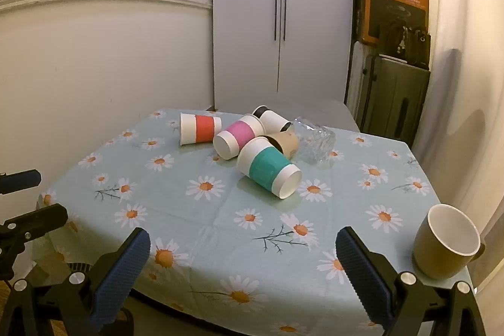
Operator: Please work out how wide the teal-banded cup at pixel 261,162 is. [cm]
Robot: 6.0 centimeters
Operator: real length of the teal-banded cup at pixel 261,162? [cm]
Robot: Roughly 10.7 centimeters.
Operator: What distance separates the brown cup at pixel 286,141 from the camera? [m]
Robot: The camera is 0.428 meters from the brown cup at pixel 286,141.
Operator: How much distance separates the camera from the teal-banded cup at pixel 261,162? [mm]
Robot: Estimated at 355 millimeters.
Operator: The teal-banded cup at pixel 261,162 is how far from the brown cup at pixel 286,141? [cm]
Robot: Roughly 9.8 centimeters.
